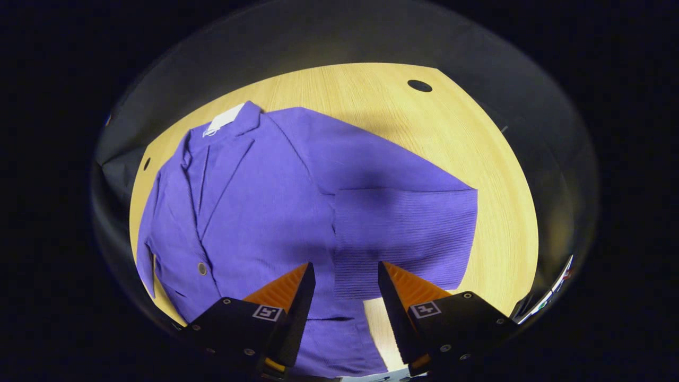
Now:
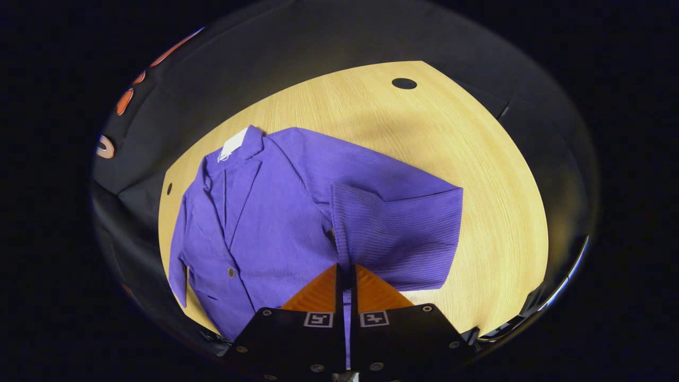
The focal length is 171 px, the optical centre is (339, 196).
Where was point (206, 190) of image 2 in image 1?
[183, 167]
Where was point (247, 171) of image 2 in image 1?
[235, 148]
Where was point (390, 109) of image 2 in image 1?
[405, 107]
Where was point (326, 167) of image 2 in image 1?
[334, 154]
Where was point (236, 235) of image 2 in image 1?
[211, 224]
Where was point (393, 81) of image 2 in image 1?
[409, 82]
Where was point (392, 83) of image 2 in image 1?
[408, 83]
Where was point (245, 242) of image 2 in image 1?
[222, 233]
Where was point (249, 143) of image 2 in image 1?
[243, 119]
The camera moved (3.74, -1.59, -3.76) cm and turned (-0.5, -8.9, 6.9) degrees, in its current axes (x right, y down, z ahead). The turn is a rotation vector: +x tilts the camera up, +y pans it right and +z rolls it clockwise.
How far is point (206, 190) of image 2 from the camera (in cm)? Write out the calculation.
Match in image 1: (183, 167)
Lens distortion: too large to triangulate
Estimated depth ~ 29.7 cm
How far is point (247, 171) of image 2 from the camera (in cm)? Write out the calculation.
Match in image 1: (235, 148)
Lens distortion: too large to triangulate
Estimated depth ~ 28.4 cm
